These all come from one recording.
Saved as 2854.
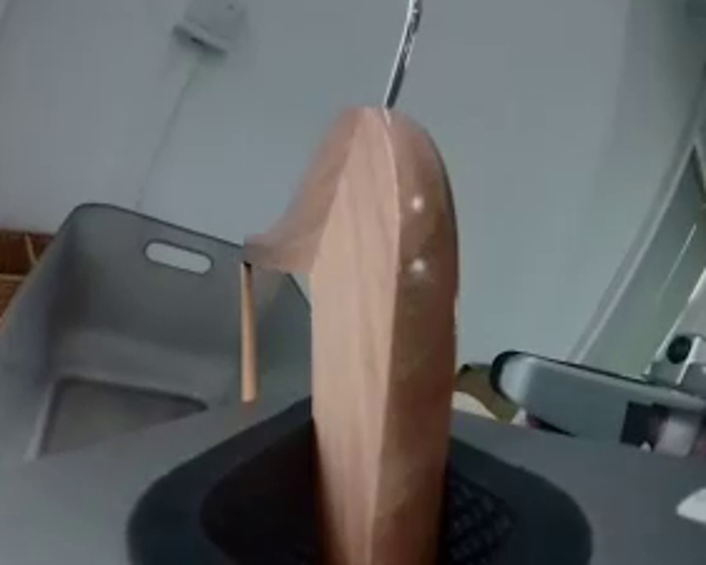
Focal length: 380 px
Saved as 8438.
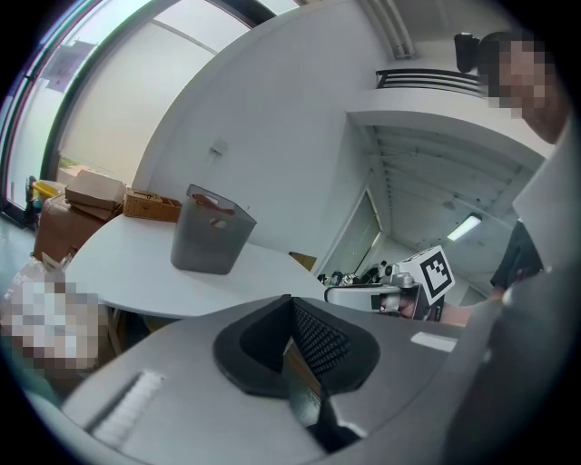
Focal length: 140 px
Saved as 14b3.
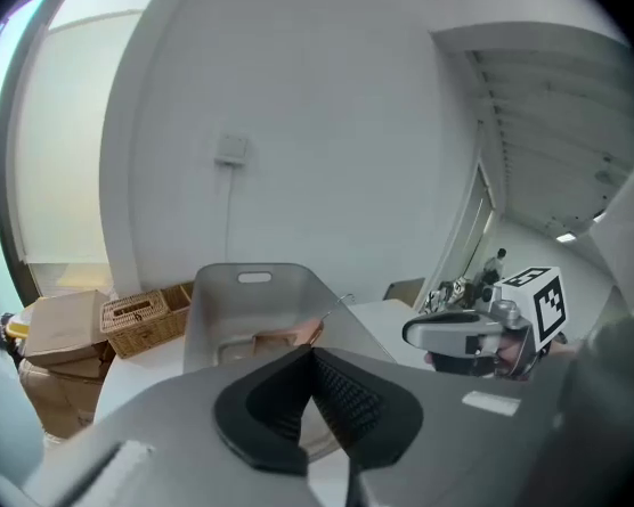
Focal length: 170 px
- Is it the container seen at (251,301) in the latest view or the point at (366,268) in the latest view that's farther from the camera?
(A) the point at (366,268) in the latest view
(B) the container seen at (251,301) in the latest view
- (A) the point at (366,268) in the latest view
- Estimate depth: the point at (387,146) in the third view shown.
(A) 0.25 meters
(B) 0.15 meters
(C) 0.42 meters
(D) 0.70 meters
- (D) 0.70 meters
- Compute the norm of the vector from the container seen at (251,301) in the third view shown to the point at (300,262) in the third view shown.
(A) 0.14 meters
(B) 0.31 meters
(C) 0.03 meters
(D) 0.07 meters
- (B) 0.31 meters
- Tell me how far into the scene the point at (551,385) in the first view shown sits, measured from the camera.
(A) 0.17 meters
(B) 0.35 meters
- (A) 0.17 meters
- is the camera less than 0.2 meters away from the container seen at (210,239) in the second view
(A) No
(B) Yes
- (A) No
